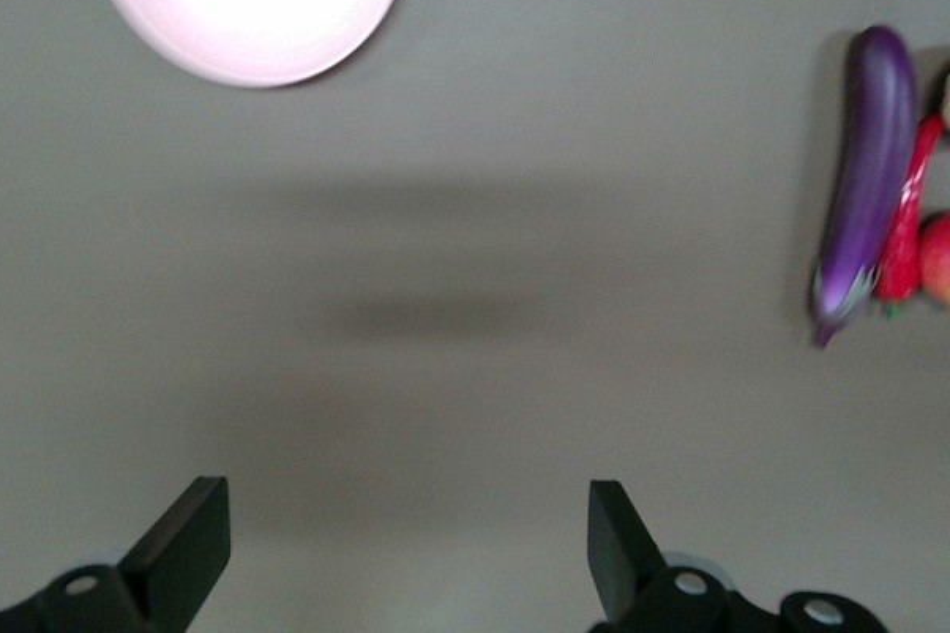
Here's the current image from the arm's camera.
If this photo were printed on thin paper and viewed from the printed side, on which side would the eggplant be: right or left?
(1) left
(2) right
2
Do you disagree or agree: the gripper isn't to the right of the eggplant in the wrist camera image.
(1) disagree
(2) agree
2
